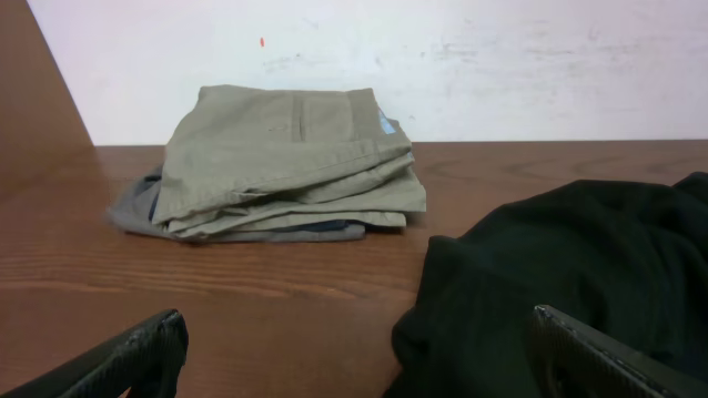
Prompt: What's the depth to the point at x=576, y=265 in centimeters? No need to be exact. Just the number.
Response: 24

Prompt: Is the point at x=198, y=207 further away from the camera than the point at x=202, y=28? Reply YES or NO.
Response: NO.

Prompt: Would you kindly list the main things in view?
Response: Folded fabric items, dark cloth, brown surface, white wall, gripper fingers

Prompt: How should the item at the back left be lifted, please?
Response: Gently from underneath, keeping it neat

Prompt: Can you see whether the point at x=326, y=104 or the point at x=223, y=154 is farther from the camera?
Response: point at x=326, y=104

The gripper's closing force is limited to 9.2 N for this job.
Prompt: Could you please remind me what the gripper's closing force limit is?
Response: The closing force limit is 9.2 N.

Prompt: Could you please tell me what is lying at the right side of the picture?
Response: A crumpled dark green cloth

